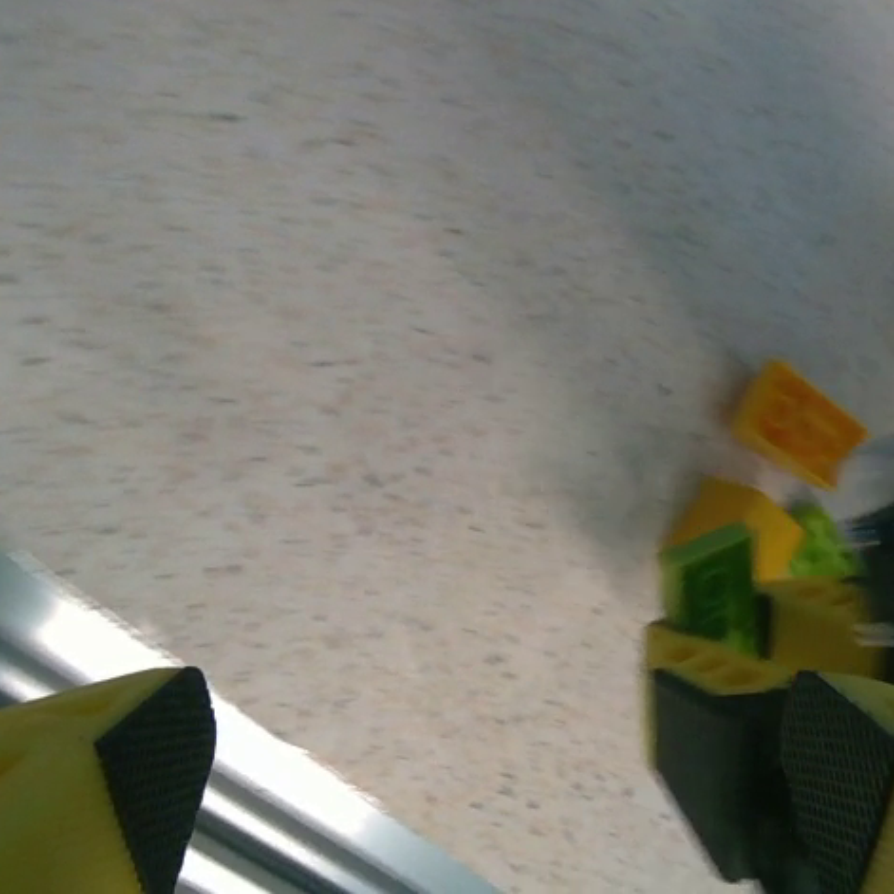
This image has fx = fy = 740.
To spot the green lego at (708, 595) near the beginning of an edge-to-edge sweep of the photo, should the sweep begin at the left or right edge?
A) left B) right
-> B) right
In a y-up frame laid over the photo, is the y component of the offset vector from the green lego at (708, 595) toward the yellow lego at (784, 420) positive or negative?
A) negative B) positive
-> B) positive
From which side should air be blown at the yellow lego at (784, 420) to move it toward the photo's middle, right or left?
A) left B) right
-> B) right
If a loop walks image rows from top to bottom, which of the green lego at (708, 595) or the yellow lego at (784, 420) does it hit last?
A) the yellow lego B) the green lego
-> B) the green lego
